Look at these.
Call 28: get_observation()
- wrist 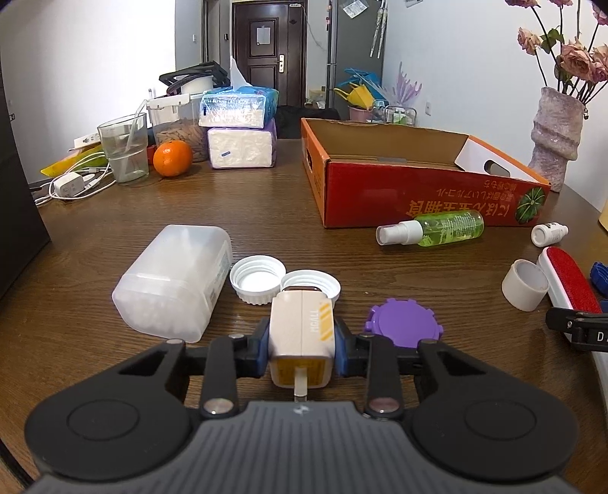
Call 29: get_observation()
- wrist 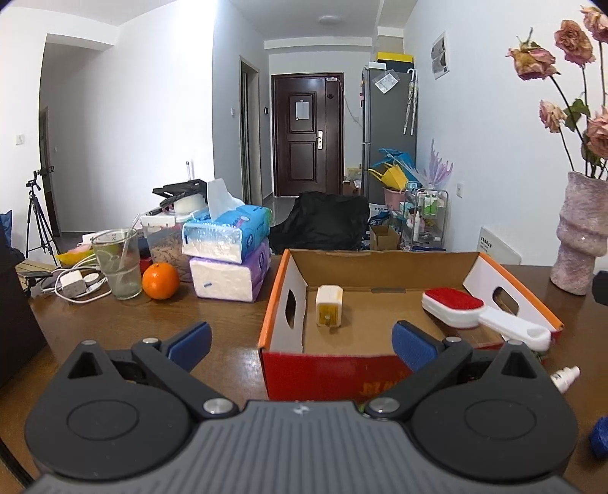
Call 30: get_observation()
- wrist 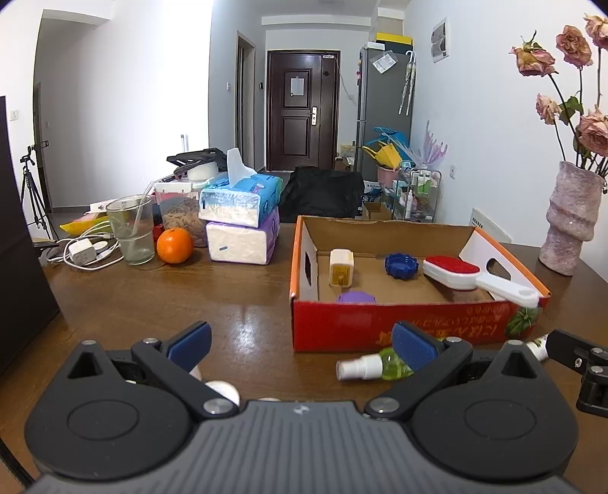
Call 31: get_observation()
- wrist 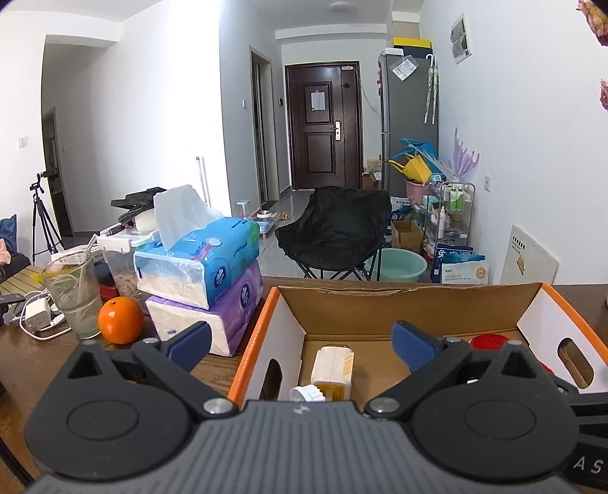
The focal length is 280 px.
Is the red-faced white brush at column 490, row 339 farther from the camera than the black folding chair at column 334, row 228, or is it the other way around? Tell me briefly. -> It would be the black folding chair.
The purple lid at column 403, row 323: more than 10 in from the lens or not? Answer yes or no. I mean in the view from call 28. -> no
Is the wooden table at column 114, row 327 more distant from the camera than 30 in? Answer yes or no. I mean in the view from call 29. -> no
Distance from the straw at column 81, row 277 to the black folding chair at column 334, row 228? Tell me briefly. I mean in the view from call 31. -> Looks like 54.8 in.
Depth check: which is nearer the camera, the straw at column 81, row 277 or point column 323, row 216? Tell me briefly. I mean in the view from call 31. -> The straw at column 81, row 277, by the look of it.
